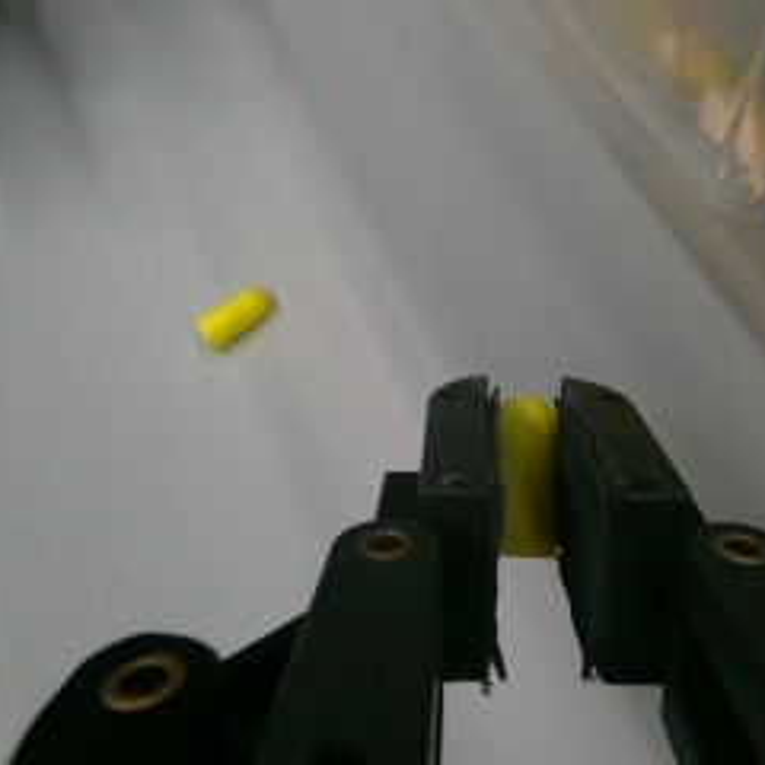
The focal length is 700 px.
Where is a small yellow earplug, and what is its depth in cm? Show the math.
Position in the image: (521, 476)
Edges: (527, 396), (527, 556)
Apparent size = 556 - 396 = 160 px
Actual size ~ 2.1 cm
Depth = focal length * actual size / apparent size = 700 * 2.1 / 160 = 9.2 cm
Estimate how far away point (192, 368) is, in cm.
23.5
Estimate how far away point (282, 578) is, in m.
0.205
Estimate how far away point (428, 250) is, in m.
0.242
